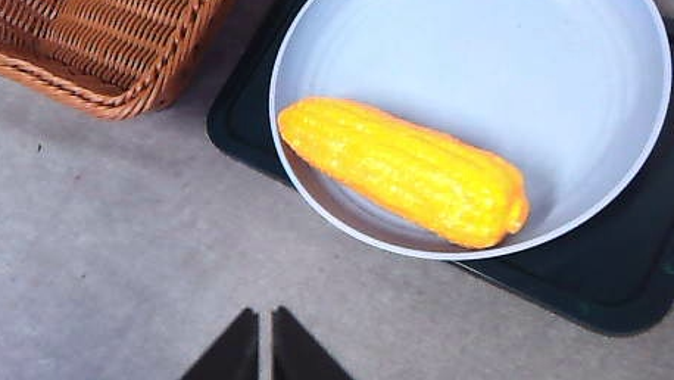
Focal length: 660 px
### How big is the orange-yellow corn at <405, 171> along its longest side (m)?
0.133 m

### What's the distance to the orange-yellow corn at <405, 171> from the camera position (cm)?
31.0 cm

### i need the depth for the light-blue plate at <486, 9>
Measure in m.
0.375 m

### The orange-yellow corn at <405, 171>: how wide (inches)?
1.7 in

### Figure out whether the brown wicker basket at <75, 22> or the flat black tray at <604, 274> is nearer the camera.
the flat black tray

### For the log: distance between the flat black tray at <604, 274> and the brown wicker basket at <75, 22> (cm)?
37.3 cm

